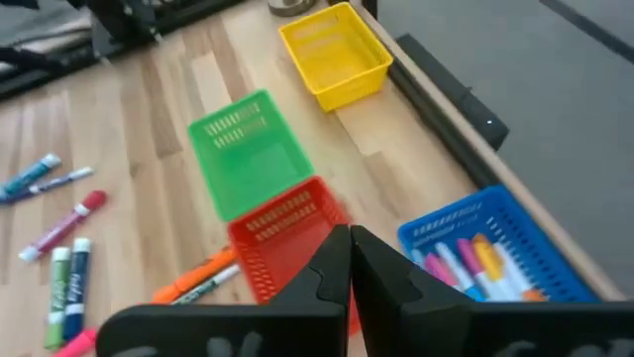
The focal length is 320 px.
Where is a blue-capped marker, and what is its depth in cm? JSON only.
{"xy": [75, 296], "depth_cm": 36.8}
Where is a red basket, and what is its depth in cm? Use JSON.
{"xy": [278, 233], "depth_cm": 37.9}
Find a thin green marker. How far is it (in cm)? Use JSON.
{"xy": [60, 264], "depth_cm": 39.0}
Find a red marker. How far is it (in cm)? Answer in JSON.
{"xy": [93, 201], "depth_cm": 43.2}
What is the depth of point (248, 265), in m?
0.319
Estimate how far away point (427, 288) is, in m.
0.063
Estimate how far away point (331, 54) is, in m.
0.507
